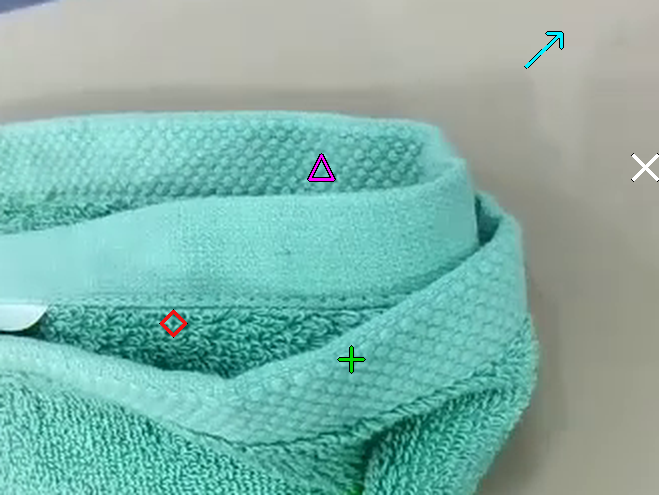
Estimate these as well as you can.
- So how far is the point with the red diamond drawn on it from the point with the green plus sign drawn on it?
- 1.5in
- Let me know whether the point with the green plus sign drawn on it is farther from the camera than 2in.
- Yes
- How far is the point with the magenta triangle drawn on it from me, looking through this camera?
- 5.6in
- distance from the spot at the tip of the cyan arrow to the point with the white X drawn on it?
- 1.3in
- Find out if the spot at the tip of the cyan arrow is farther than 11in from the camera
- No
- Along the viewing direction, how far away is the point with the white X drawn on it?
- 5.5in
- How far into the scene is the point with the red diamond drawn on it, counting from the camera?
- 5.4in
